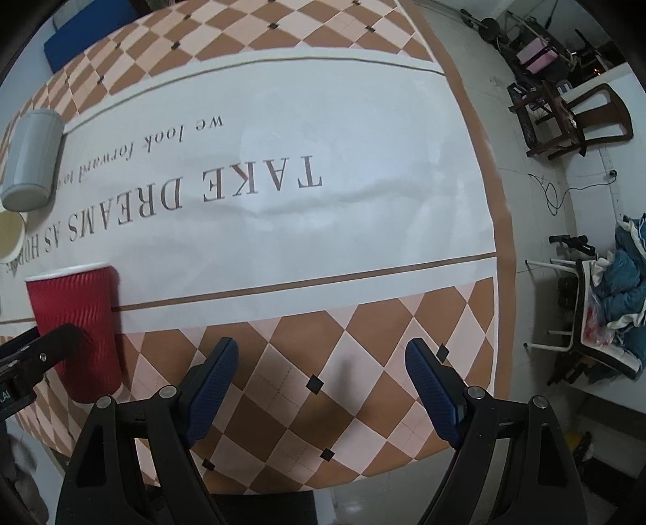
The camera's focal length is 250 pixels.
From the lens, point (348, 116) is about 17cm away.
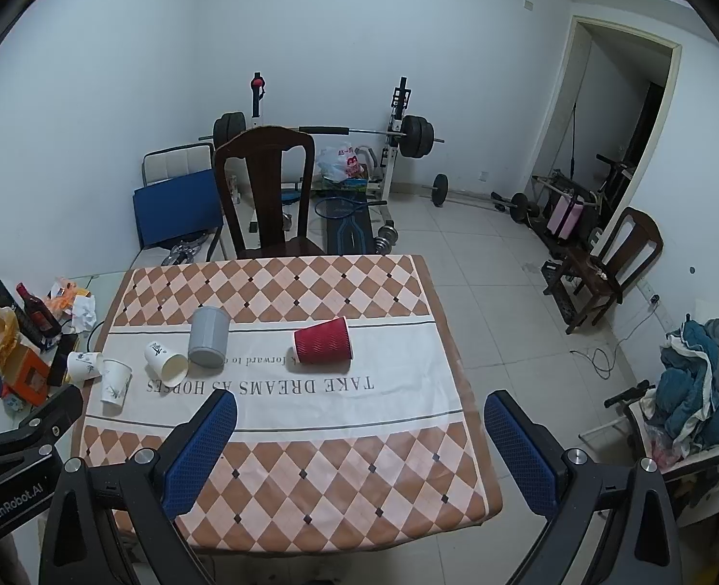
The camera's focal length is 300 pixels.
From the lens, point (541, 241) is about 242cm away.
